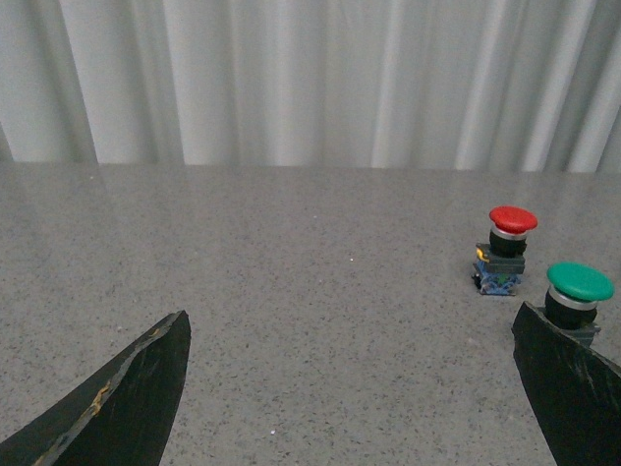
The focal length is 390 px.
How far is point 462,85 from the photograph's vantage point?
24.47 inches

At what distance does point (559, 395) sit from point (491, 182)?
1.969 feet

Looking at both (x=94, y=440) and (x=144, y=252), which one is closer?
(x=94, y=440)

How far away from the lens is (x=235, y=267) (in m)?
0.40

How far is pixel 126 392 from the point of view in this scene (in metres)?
0.07

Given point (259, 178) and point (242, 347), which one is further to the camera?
point (259, 178)

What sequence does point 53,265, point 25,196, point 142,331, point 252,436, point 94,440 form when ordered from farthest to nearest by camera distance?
point 25,196 > point 53,265 > point 142,331 > point 252,436 > point 94,440

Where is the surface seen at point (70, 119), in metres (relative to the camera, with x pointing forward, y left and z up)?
(0.680, 0.420, 0.198)

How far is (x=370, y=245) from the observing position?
1.445 ft

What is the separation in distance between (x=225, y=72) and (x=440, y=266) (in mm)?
454

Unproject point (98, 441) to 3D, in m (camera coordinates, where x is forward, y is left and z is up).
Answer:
(0.063, 0.035, -0.034)

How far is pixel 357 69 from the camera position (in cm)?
61.4

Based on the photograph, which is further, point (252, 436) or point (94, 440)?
point (252, 436)

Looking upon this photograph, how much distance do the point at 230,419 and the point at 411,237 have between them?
0.959ft

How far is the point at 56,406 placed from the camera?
2.60 inches

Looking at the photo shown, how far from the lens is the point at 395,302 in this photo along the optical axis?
0.35 meters

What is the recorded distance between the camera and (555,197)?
1.871 feet

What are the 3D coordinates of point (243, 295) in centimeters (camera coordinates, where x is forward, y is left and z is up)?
(35.9, 6.2, -5.7)

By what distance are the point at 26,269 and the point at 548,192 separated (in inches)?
26.84

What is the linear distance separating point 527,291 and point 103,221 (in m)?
0.48

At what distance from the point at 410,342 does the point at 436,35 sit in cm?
49.0

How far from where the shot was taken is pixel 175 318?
9.2 cm

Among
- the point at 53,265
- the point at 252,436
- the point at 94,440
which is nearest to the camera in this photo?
the point at 94,440
